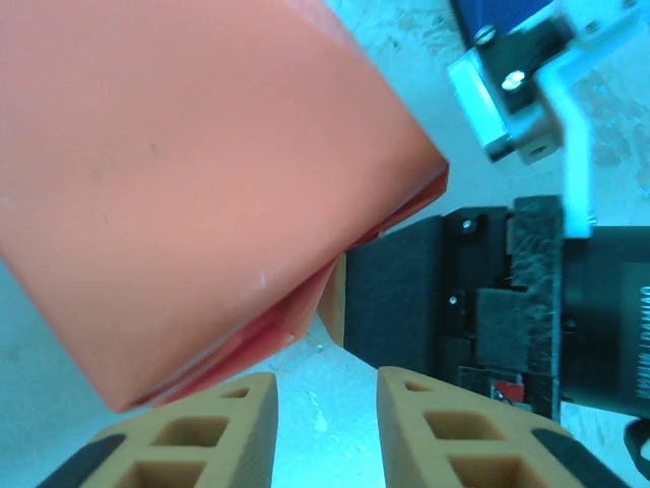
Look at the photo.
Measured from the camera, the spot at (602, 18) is 4.3 in away.
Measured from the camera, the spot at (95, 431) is 6.1 in away.
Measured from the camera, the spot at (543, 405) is 3.6 in away.
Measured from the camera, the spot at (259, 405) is 2.9 in away.
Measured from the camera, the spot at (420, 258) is 5.1 in away.
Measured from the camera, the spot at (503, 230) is 4.8 in away.
